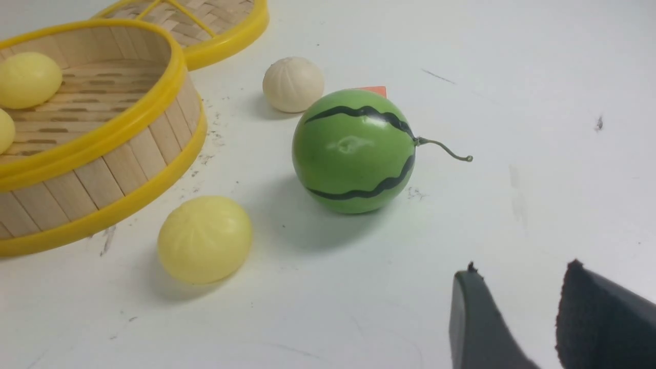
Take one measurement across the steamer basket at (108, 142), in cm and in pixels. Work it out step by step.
Real size ~ 14.8 cm
Edge pixels: (16, 137), (204, 137)
Size in pixels = 204 - 16 = 188 px
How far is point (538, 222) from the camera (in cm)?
28.3
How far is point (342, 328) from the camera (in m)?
0.246
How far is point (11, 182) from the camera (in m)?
0.276
